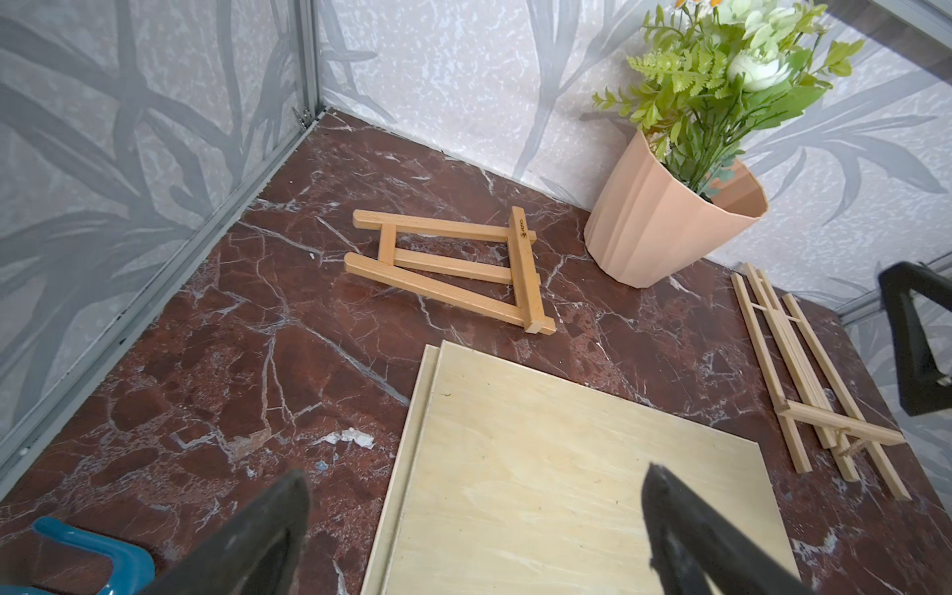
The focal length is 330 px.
What planar move lines the claw up with the potted flower plant at (732, 71), no forward motion (millimeters)?

262 millimeters right / 126 millimeters up

What is the depth gap between the gripper fingertips and the small easel at (523, 315), along the approach direction only (millimeters)?

307 millimeters

The small easel at (523, 315) sideways from the fingers: how far (millimeters)?

64 millimeters right

